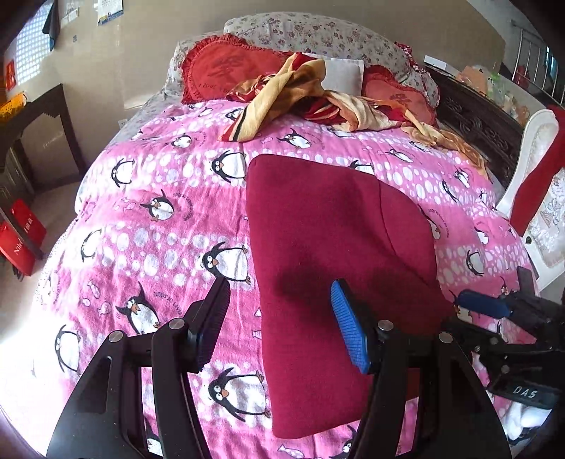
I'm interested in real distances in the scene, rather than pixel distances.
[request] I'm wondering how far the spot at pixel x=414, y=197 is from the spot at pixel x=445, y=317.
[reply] I get 0.21 m.
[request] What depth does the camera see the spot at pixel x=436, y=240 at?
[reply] 0.26 m.
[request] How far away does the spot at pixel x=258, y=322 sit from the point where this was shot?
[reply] 0.19 m.
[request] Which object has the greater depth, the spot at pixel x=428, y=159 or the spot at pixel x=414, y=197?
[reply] The more distant is the spot at pixel x=428, y=159.
